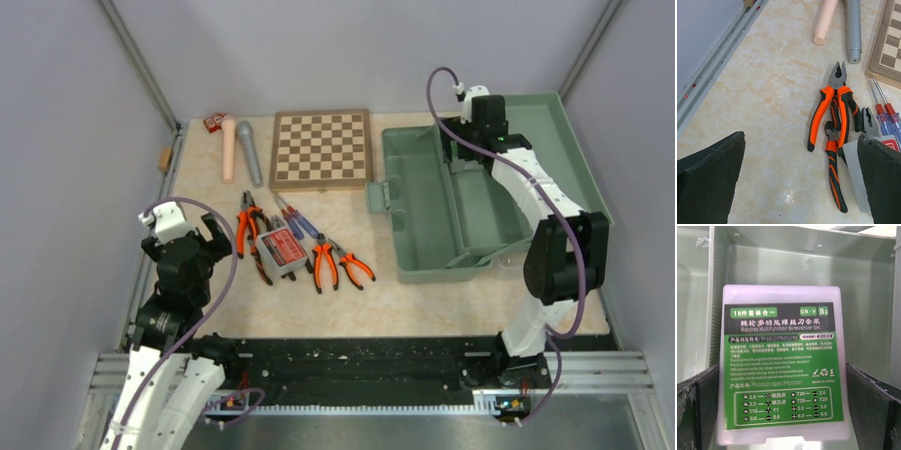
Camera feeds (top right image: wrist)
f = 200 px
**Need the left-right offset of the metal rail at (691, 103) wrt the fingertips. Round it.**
9 inches to the left.

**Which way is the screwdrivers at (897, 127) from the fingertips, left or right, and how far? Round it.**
7 inches to the right.

